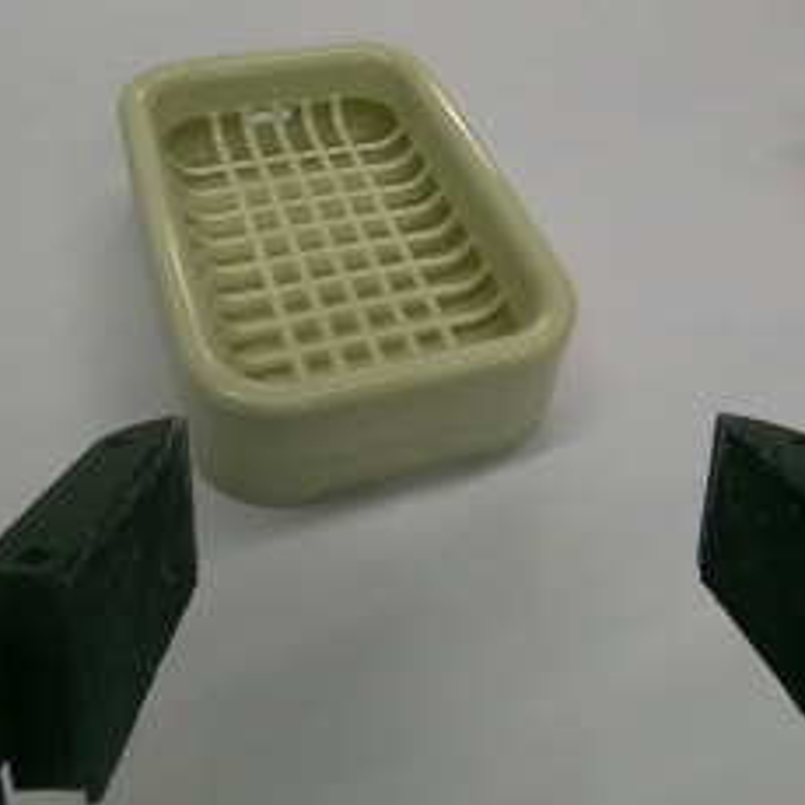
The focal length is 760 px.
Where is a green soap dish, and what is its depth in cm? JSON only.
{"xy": [369, 306], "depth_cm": 17.7}
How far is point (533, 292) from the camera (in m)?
0.166
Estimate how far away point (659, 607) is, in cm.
15.6
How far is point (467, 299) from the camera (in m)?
0.184
